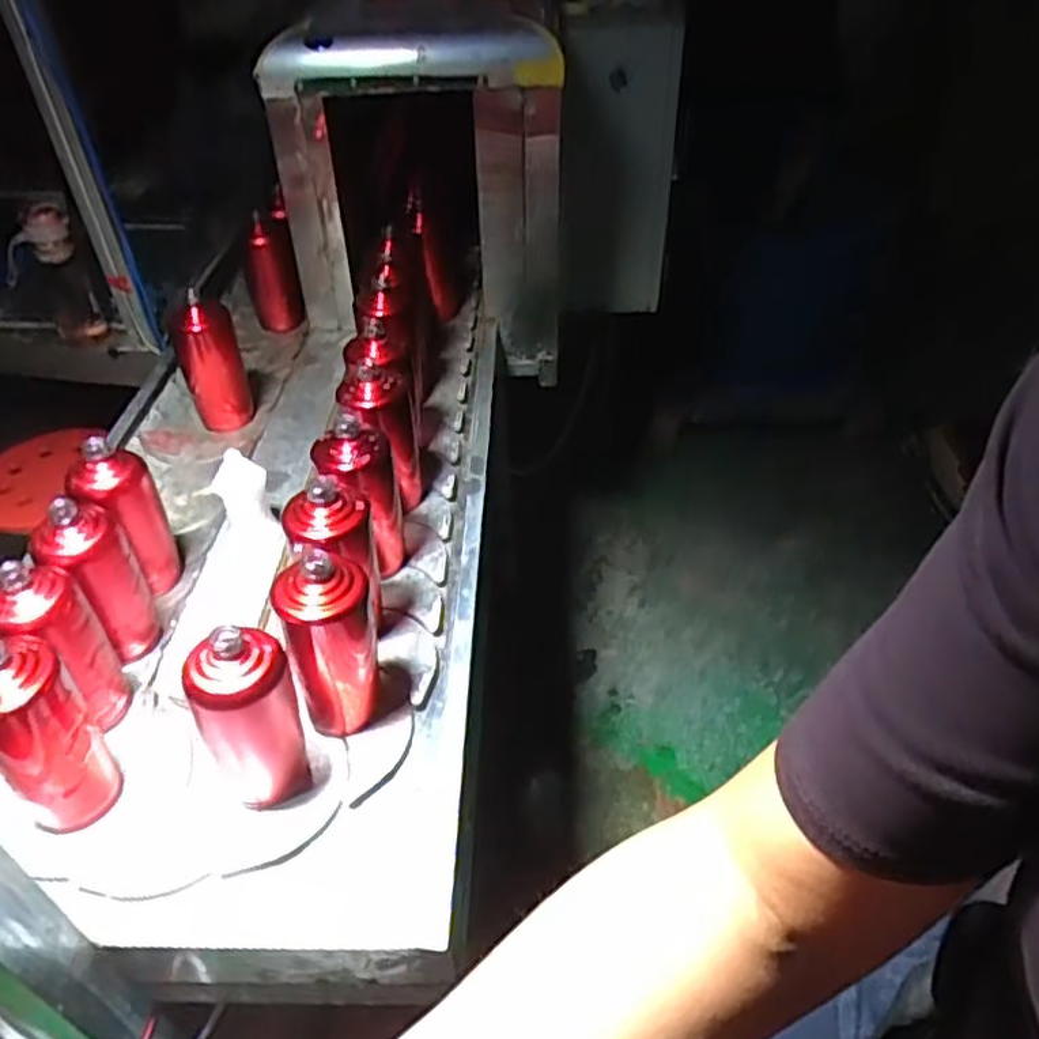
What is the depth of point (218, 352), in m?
1.192
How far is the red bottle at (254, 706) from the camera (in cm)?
72.5
